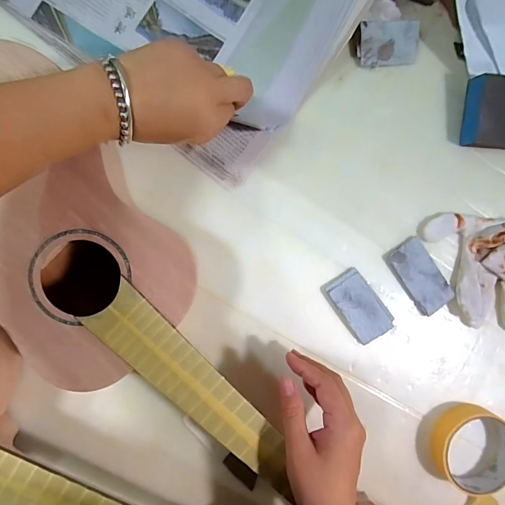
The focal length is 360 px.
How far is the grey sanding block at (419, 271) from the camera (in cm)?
38.3
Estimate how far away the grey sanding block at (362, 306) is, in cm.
37.3
